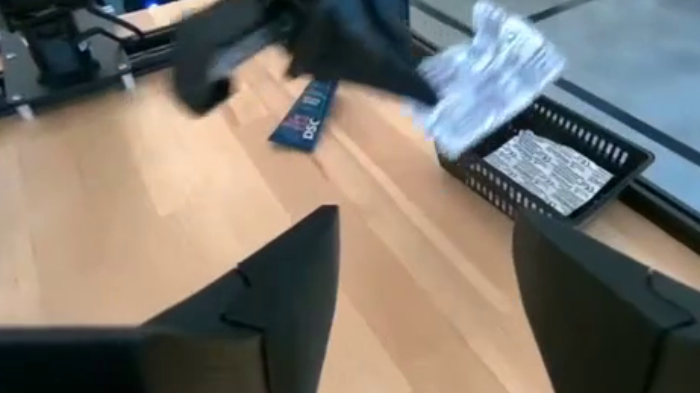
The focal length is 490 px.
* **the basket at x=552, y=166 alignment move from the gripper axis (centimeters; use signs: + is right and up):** (13, -11)
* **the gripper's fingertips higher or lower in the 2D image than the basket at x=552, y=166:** lower
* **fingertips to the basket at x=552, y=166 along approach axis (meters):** 0.29
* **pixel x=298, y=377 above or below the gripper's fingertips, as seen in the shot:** below
